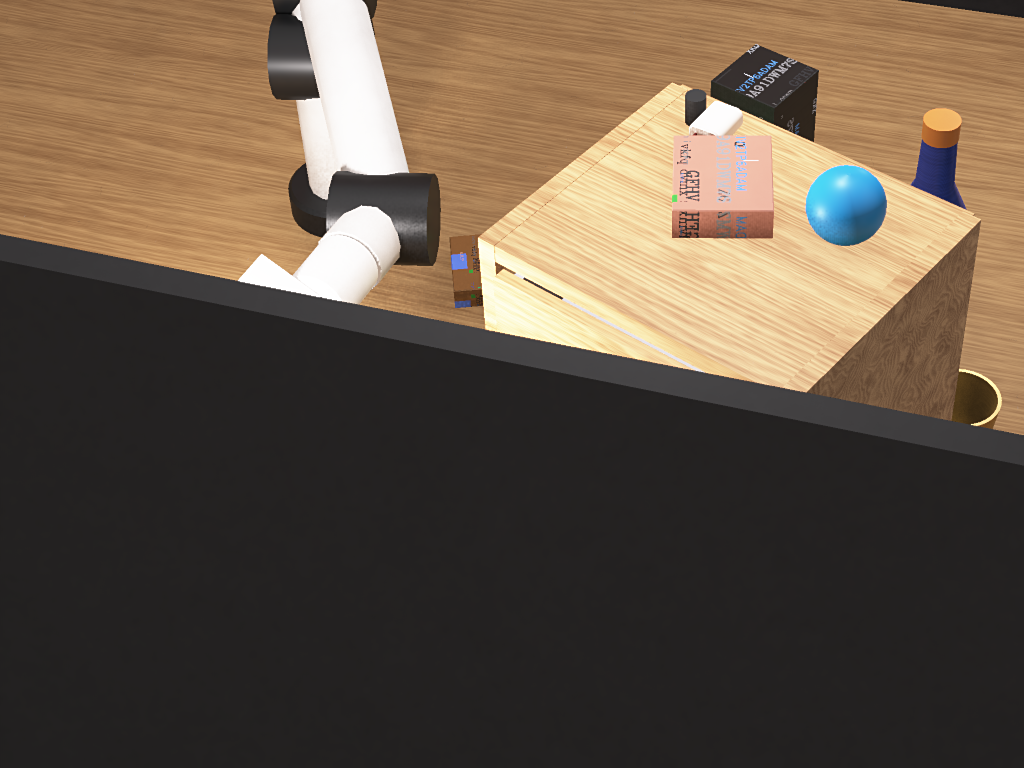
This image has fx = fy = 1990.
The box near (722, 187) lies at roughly 1.43 m from the camera.
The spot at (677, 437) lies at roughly 1.02 m from the camera.
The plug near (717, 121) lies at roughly 1.49 m from the camera.
